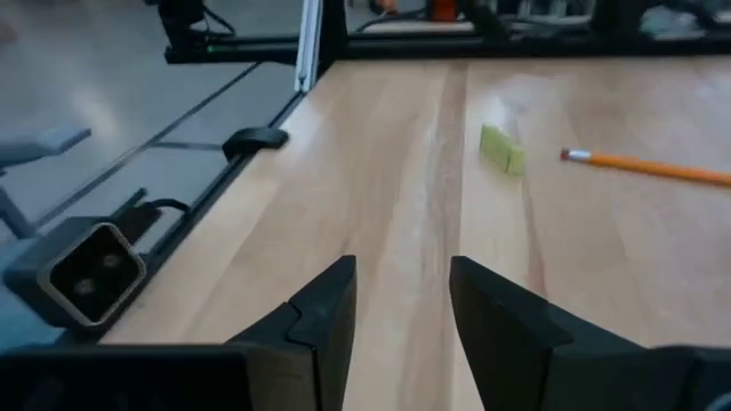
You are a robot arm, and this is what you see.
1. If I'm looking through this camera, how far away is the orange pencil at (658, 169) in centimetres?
26.3 cm
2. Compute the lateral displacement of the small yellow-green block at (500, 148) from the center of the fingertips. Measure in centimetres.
right 9.2 cm
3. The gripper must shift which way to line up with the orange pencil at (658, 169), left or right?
right
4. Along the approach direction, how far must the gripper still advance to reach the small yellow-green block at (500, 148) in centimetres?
18.7 cm
